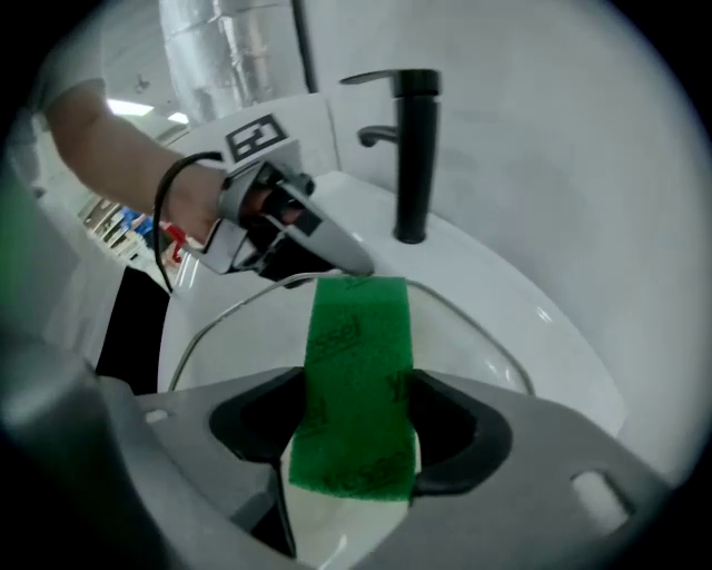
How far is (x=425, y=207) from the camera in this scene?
0.549 feet

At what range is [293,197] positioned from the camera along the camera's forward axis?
0.12m

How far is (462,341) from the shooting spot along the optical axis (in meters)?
0.14

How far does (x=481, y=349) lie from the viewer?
0.12 meters

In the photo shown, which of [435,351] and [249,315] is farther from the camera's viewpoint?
[249,315]

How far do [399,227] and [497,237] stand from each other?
123 mm

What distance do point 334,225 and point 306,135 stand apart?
0.45 m

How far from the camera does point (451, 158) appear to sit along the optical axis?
0.17 metres

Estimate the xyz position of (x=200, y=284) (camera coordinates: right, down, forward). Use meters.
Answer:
(-0.297, 0.002, 0.251)

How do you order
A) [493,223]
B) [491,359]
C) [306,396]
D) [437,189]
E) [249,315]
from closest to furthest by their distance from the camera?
[306,396]
[491,359]
[493,223]
[437,189]
[249,315]

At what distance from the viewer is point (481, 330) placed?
130mm

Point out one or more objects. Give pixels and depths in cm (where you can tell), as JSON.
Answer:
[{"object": "glass", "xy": [491, 351]}, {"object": "black faucet", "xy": [414, 155], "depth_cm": 12.7}, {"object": "green scouring sponge", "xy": [353, 377], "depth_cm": 8.5}]

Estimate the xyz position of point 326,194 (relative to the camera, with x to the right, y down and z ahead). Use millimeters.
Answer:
(-64, -186, 323)

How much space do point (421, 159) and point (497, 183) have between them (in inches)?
3.84

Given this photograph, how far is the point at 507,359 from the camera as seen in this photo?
111 millimetres

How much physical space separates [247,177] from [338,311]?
4.63 inches

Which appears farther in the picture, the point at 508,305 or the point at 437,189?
the point at 437,189

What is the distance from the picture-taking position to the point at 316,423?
73 mm
